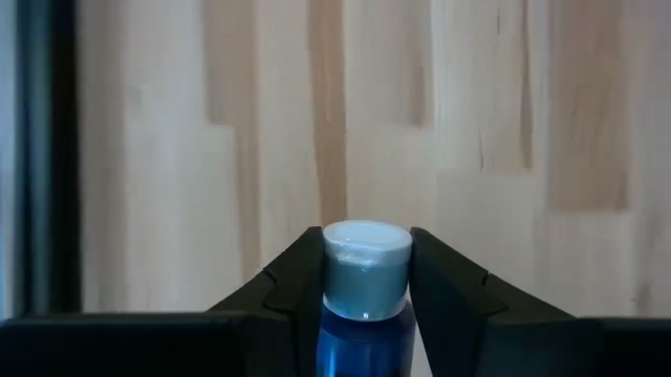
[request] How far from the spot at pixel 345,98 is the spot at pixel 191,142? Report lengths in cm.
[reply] 8.3
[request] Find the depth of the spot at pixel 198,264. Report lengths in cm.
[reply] 17.4
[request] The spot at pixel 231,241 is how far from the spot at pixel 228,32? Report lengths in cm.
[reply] 10.8
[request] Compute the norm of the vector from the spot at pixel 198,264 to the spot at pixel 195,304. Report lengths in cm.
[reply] 2.1
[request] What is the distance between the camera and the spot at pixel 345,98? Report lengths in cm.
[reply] 17.1
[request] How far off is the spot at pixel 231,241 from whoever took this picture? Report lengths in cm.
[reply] 17.3
